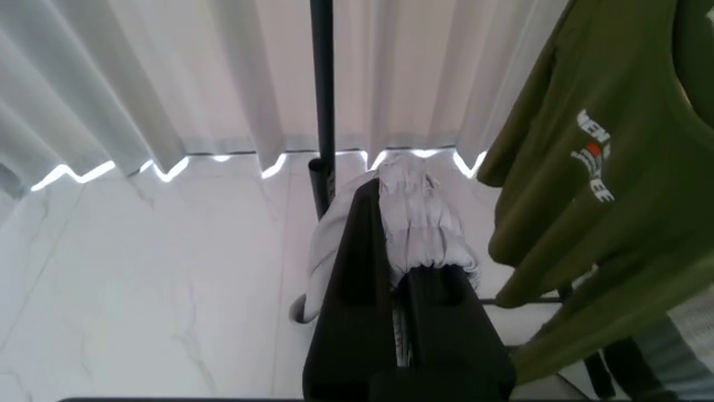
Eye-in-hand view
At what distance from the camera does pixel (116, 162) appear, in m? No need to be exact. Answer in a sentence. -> I'd estimate 1.3 m.
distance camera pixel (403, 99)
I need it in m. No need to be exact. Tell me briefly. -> Maybe 1.3 m.
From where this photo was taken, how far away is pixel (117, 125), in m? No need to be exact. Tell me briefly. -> Close to 1.3 m.
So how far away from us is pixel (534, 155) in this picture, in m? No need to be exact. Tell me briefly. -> About 0.6 m from the camera.
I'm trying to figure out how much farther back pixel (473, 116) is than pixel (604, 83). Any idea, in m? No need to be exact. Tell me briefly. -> 0.9 m behind.
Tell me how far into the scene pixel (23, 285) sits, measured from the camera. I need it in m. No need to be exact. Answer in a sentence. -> The camera is 1.2 m from pixel (23, 285).
